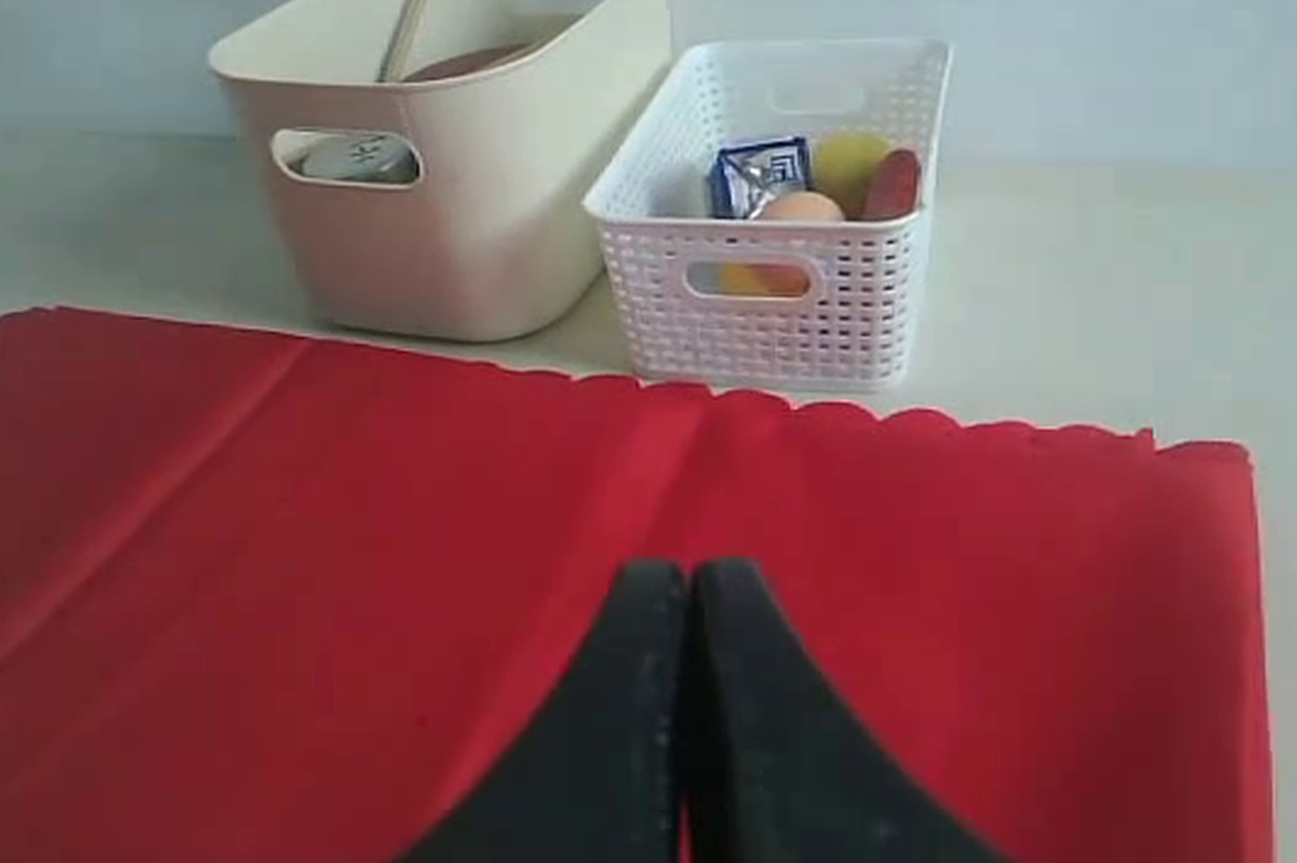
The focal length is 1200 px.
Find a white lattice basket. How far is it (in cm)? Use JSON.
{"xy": [844, 335], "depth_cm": 51.5}
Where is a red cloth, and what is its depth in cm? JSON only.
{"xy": [249, 591], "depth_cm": 45.9}
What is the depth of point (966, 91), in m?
0.696
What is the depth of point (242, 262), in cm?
71.0
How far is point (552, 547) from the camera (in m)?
0.461
